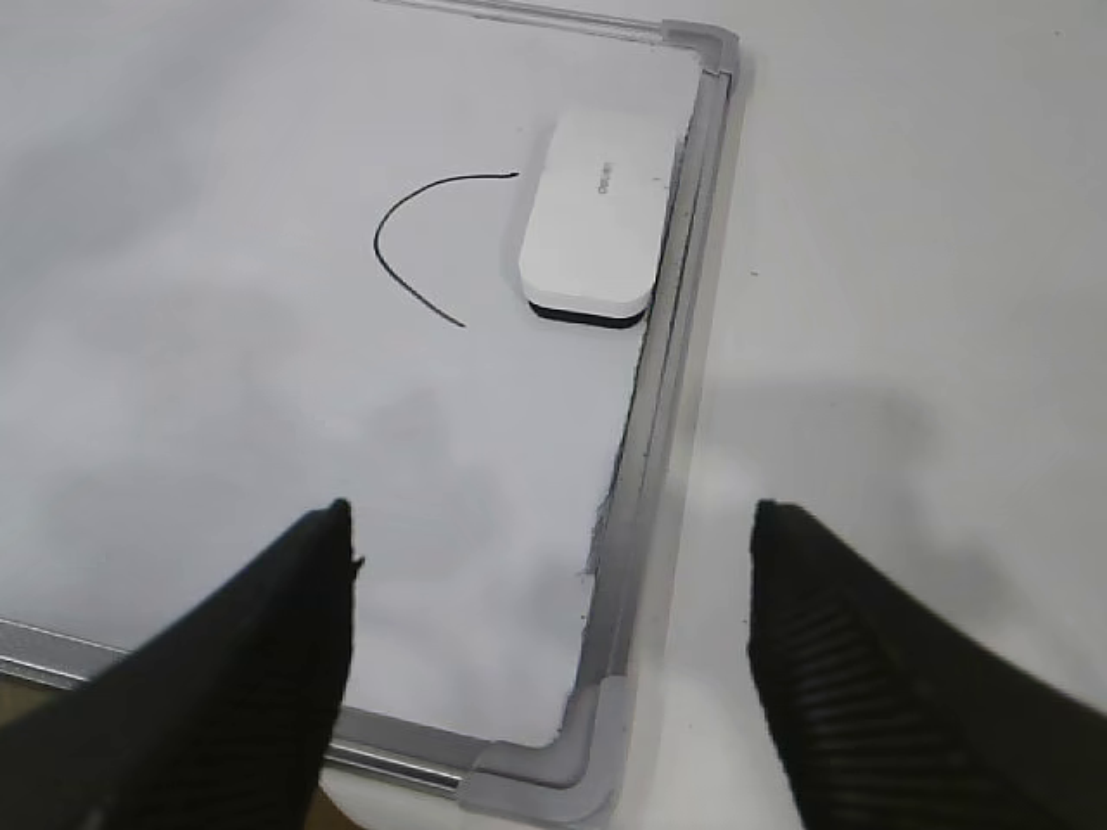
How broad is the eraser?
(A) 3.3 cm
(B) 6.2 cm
(B)
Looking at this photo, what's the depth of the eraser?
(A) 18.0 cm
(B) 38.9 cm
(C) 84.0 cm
(B)
